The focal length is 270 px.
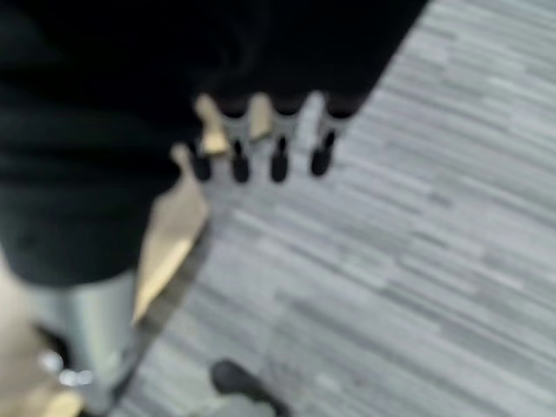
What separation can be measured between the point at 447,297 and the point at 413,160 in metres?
0.34

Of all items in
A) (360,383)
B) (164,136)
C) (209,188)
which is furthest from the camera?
(209,188)

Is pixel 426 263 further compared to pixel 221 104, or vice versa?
pixel 426 263

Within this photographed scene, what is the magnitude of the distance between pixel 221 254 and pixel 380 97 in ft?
2.09

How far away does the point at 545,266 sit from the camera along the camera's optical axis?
0.57 m

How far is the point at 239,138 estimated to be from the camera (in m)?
0.16

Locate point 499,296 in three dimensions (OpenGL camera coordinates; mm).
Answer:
(476, -152, -558)

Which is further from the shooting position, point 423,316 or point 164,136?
point 423,316

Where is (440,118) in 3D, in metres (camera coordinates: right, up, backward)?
(0.479, 0.283, -0.753)

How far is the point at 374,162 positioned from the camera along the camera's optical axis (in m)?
0.71

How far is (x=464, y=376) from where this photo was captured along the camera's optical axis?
509mm

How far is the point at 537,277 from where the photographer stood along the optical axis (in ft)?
1.86

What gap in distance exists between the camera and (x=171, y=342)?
0.58m

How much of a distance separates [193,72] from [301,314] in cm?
55.3

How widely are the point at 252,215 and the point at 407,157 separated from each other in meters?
0.42

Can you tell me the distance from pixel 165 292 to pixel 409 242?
558 mm

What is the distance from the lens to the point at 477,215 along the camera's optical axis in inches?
24.81

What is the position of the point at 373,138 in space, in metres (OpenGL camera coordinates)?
(0.294, 0.224, -0.741)

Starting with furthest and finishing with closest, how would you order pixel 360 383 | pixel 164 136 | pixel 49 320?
pixel 360 383, pixel 49 320, pixel 164 136

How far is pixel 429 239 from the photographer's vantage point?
616 mm

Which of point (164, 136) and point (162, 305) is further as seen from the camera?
point (162, 305)

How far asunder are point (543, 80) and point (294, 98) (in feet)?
3.66

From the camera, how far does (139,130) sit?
93 millimetres
